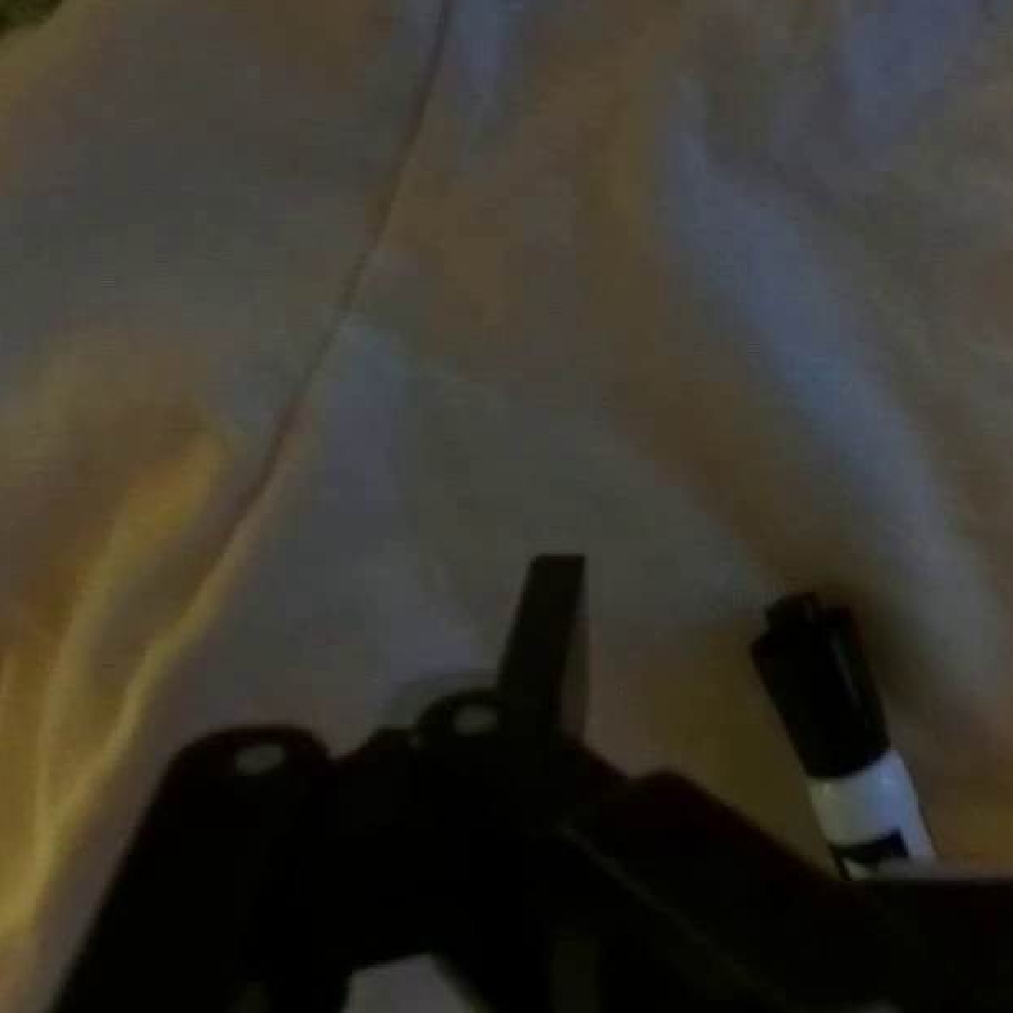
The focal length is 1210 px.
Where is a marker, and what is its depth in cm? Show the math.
Location: (808, 665)
Opposite edges: (796, 751), (884, 718)
Apparent size = √((884 - 796)² + (751 - 718)²) = 94 px
Physical size ≈ 1.6 cm
Distance from the camera = focal length × physical size / apparent size = 1210 × 1.6 / 94 = 20.6 cm
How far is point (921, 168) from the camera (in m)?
0.193
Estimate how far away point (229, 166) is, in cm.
19.5
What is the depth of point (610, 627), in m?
0.213
